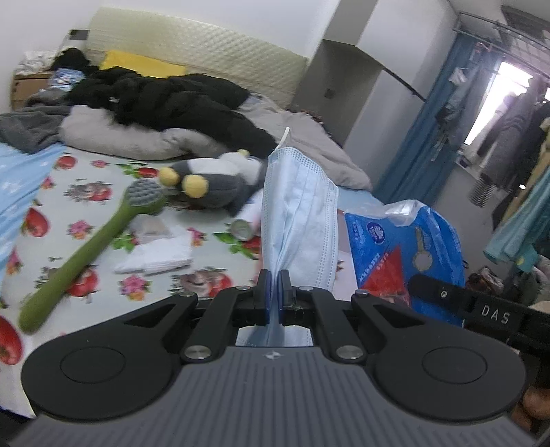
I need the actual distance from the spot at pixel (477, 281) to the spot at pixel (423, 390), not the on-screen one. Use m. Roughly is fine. 1.91 m or so.
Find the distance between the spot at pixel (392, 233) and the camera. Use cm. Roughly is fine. I'd estimate 21 cm.
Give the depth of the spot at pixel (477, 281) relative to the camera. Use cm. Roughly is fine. The spot at pixel (477, 281) sits about 131 cm away.
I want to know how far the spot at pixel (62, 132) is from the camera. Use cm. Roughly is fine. That's 56 cm.
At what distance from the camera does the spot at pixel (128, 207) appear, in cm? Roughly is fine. 48 cm.
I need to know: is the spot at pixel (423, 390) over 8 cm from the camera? No
